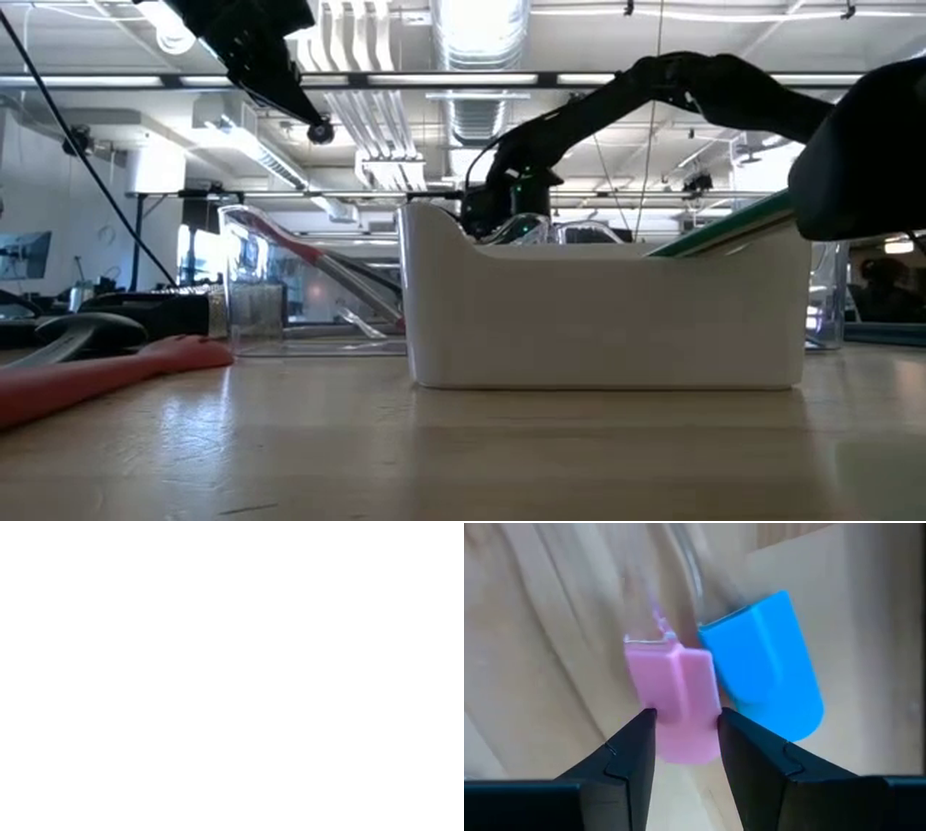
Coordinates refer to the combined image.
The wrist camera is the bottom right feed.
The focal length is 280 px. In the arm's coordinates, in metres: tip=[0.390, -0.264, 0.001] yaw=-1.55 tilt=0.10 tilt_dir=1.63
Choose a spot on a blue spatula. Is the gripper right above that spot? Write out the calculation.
Blue spatula: at (764, 664)
Where the gripper would land: (691, 722)
Gap right in the picture ~ 0.025 m
Gap up in the picture ~ 0.024 m
Picture right, in the arm's axes = (cos(yaw), sin(yaw)) = (cos(-1.55), sin(-1.55)) = (0.021, -1.000)
Picture up, in the arm's axes = (-sin(yaw), cos(yaw)) = (1.000, 0.021)
Move = gap right * picture right + gap up * picture up = 0.025 * (0.021, -1.000) + 0.024 * (1.000, 0.021) = (0.025, -0.024) m
Target = tip + move = (0.390, -0.264) + (0.025, -0.024) = (0.415, -0.288) m
Distance to move = sqrt(0.025**2 + (-0.024)**2) = 0.035 m
Lined up (within 0.02 m)? 0.035 >= 0.02, so no
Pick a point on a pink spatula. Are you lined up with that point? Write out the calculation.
Pink spatula: at (678, 695)
Where the gripper would land: (691, 722)
Gap right in the picture ~ -0.006 m
Gap up in the picture ~ 0.013 m
Picture right, in the arm's axes = (cos(yaw), sin(yaw)) = (cos(-1.55), sin(-1.55)) = (0.021, -1.000)
Picture up, in the arm's axes = (-sin(yaw), cos(yaw)) = (1.000, 0.021)
Move = gap right * picture right + gap up * picture up = -0.006 * (0.021, -1.000) + 0.013 * (1.000, 0.021) = (0.013, 0.006) m
Target = tip + move = (0.390, -0.264) + (0.013, 0.006) = (0.403, -0.258) m
Distance to move = sqrt(0.013**2 + 0.006**2) = 0.014 m
Lined up (within 0.02 m)? 0.014 < 0.02, so yes
